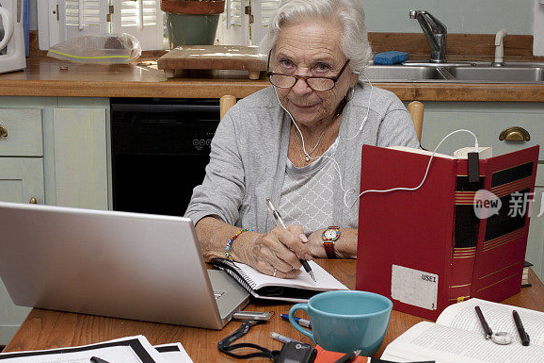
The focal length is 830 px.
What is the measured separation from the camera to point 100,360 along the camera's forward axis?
1.04 m

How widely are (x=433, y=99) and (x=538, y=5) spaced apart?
900 millimetres

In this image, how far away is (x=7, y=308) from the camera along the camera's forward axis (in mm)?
2734

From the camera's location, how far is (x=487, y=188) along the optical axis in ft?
3.98

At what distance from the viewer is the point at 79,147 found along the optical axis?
8.57 feet

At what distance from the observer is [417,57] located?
10.3ft

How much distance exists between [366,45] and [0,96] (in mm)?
1279

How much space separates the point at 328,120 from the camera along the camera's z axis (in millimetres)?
1906

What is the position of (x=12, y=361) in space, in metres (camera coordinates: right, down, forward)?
(-0.33, 0.23, 1.07)

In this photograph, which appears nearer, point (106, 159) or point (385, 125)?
point (385, 125)

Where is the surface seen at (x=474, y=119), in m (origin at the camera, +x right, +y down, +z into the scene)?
(0.63, -0.19, 2.55)

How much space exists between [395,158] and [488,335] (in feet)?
1.01

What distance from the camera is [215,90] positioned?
2.54m

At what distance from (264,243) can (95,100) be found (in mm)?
1371

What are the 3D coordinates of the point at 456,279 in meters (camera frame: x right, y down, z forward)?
(0.28, 0.15, 1.24)

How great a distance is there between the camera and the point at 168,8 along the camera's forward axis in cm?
296

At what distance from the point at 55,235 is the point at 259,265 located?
39cm

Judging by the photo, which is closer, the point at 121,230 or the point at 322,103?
the point at 121,230

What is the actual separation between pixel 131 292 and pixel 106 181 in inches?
59.5

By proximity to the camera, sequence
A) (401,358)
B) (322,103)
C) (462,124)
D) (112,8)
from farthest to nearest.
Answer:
(112,8)
(462,124)
(322,103)
(401,358)

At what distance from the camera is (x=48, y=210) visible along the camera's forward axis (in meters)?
1.10

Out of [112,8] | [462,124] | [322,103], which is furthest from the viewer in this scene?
[112,8]
